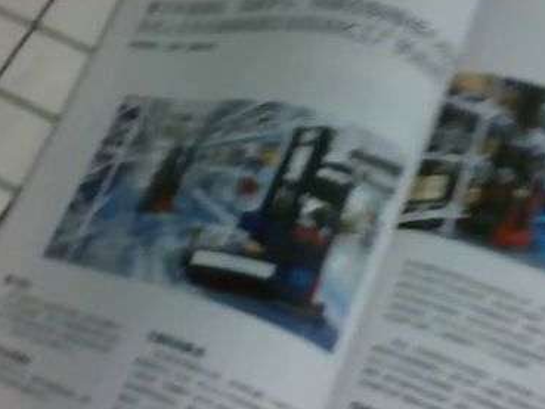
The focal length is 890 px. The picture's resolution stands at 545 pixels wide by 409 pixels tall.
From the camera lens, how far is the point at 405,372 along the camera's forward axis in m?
0.35

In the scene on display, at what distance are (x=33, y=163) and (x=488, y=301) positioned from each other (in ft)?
0.73

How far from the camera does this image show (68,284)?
0.40 metres

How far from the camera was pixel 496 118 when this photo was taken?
39.0 cm

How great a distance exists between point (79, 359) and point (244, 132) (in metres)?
0.12

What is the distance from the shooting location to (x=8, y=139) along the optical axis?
17.42 inches

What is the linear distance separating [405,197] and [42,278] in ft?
0.54

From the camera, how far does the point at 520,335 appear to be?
0.34 metres

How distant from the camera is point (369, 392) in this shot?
346 mm

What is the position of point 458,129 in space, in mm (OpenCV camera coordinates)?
(82, -33, 392)

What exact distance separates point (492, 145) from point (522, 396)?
0.363 ft

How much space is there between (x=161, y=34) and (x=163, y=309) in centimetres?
14.9

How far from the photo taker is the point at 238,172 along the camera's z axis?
393 millimetres

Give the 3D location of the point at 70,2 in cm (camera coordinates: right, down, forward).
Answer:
(-10.4, -10.5, 47.5)

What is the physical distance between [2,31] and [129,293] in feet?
0.57

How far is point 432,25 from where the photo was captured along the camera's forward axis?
0.42 metres

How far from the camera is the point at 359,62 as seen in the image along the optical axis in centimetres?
42.1

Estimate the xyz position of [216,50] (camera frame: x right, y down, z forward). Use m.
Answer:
(-0.027, -0.075, 0.440)
